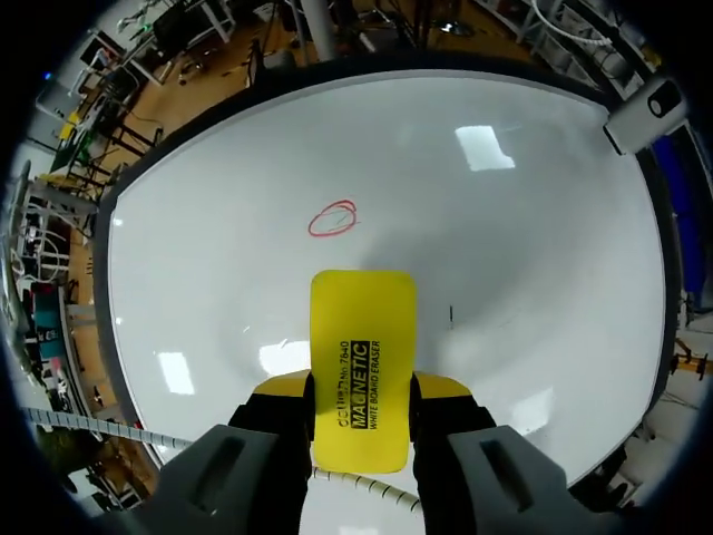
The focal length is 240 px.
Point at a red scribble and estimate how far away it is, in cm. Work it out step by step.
Pixel: (345, 206)
Edge pixels: (308, 232), (355, 209)
Size in the image = sqrt((355 - 308)^2 + (232 - 209)^2) = 52 px
Actual size ≈ 3.9 cm
Depth = focal length * actual size / size in the image = 240 * 3.9 / 52 = 18.0 cm
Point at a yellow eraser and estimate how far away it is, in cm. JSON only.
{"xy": [362, 311], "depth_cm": 9.7}
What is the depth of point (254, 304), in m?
0.17
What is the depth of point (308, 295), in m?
0.17
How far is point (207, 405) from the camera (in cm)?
17.4
